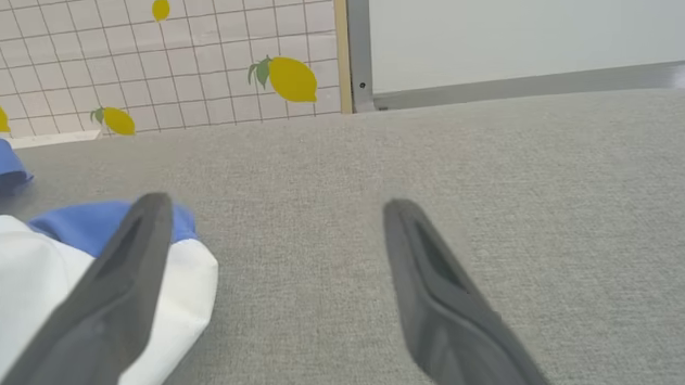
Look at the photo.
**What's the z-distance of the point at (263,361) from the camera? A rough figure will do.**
0.22 m

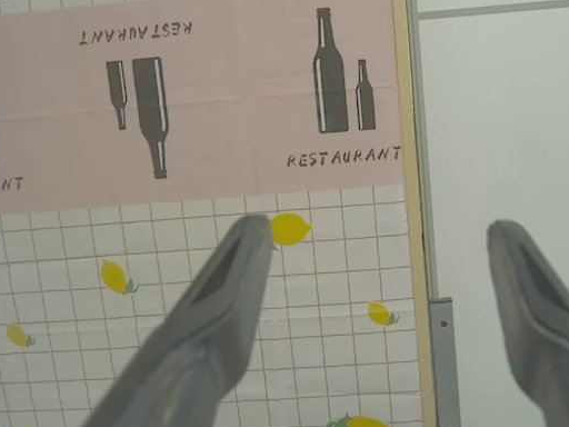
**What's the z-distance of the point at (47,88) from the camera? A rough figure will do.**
0.84 m

